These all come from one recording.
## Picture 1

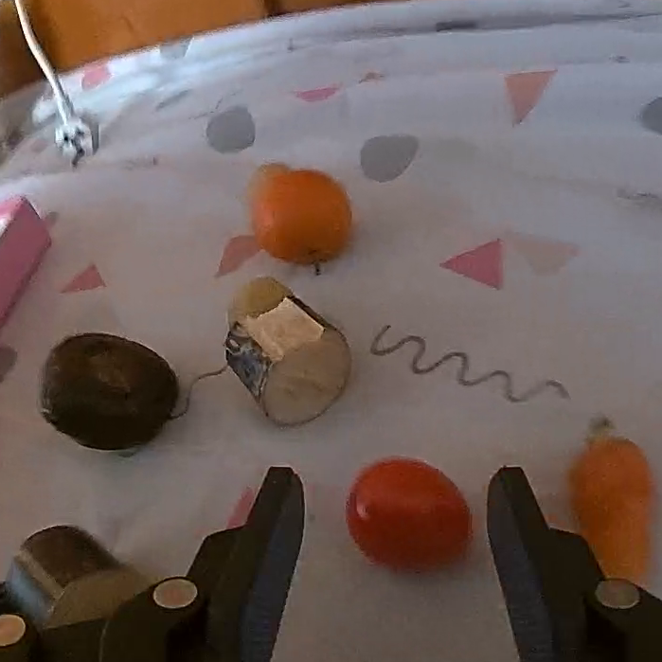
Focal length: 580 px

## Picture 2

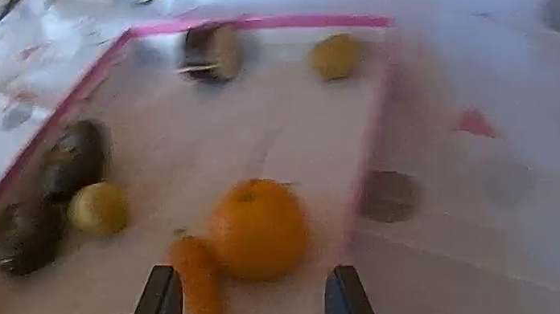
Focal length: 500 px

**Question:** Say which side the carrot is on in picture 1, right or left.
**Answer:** right

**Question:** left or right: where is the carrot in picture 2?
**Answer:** left

